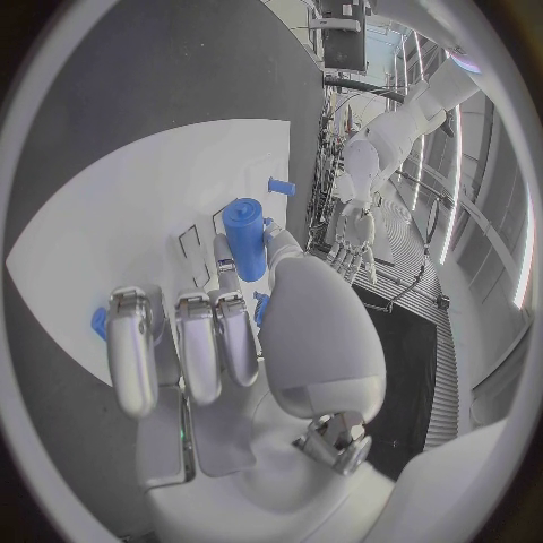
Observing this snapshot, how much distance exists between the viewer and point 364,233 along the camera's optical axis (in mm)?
299

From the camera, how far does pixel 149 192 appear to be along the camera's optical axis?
8.8 centimetres

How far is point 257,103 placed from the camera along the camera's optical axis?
0.160 m

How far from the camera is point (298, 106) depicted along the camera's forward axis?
26.9cm

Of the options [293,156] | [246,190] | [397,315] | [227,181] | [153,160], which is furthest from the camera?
[397,315]

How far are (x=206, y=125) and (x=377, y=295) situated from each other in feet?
4.272

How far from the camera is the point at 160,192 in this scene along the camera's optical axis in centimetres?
9.6

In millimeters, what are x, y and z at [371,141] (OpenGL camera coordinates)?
(233, 230, -246)

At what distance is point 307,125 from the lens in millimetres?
348

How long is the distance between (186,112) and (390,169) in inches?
15.24

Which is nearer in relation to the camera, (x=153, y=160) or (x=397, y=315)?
(x=153, y=160)

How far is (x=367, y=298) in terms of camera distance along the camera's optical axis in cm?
101.6

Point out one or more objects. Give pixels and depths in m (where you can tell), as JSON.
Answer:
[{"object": "cylinder", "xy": [244, 238]}, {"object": "blue peg", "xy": [281, 187], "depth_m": 0.225}]

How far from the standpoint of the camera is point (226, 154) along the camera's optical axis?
14.6 centimetres

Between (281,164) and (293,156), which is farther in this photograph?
(293,156)

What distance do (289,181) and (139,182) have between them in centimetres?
30.7

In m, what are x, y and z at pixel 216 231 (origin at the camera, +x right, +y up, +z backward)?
(-0.056, 0.035, -0.164)

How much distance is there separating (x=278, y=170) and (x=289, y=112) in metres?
0.108
